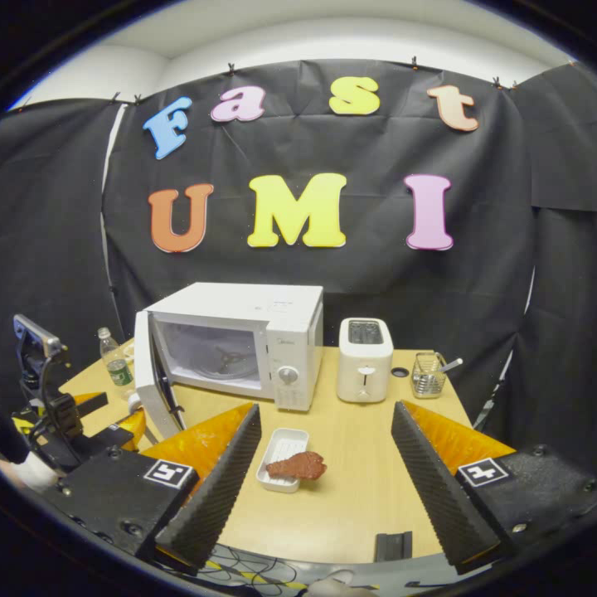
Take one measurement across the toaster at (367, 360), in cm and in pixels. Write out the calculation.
True size ≈ 11.8 cm
Edges: (339, 359), (391, 362)
Apparent size = √((391 - 339)² + (362 - 359)²) = 52 px
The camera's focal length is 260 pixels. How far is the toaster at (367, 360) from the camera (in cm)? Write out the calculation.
Distance = focal length × true size / apparent size = 260 × 11.8 / 52 = 59.0 cm
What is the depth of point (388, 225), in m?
0.841
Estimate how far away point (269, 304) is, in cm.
59.9
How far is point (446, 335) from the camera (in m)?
0.905
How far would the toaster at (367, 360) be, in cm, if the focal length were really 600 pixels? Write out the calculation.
Distance = focal length × true size / apparent size = 600 × 11.8 / 52 = 136.2 cm
